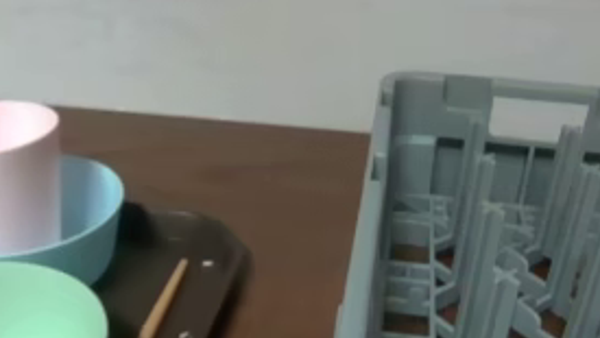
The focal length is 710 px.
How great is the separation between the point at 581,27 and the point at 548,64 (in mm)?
35

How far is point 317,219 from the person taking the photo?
48.1cm

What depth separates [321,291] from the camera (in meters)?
0.408

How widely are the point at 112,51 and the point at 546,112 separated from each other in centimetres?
36.2

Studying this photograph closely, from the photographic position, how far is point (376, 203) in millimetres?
301

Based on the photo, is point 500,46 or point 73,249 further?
point 500,46

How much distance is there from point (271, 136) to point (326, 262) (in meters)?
0.195

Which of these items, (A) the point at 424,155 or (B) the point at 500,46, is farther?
(B) the point at 500,46

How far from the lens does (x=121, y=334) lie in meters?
0.360

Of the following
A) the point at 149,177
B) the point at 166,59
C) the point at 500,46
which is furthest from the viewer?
the point at 166,59

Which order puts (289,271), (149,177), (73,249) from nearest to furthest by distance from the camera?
(73,249) < (289,271) < (149,177)

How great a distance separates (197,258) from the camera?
42.7cm

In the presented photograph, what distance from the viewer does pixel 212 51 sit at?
1.997 ft

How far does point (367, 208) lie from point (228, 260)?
14.7 cm

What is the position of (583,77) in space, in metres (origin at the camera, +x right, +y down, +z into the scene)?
(0.223, -0.071, 0.568)

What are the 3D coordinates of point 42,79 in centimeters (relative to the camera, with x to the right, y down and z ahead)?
(-23.4, -8.1, 64.6)

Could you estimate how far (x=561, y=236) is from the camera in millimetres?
421

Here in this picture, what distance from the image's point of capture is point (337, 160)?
1.854 feet

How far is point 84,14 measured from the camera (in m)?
0.613

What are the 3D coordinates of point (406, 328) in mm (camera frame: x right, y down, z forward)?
(56, 84, 367)

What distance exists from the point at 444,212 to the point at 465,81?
8.4 cm

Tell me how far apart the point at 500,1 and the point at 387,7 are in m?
0.086

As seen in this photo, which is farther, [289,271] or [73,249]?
[289,271]
